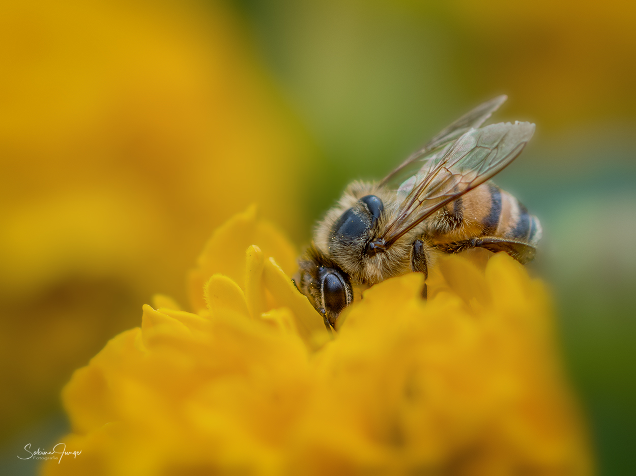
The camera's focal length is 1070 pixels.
Question: Need the farther of point (76,142) and the honey bee from the camera.
Answer: Point (76,142)

Question: Please tell me the depth of point (55,357) as seen from the camera.
Answer: Around 7.8 cm

Question: Would you say point (205,406) lies more than 7 cm from where the camera is? Return a boolean.
Answer: False

Question: From this vantage point, how far off is point (626,204)?
Answer: Around 6.7 cm

Question: Measure the straight-line distance from point (626,204) to the honey bee at (423,214).
Answer: Around 1.7 cm

Question: Using depth, how far is point (205,406) from point (76,142)?
Answer: Around 3.9 cm

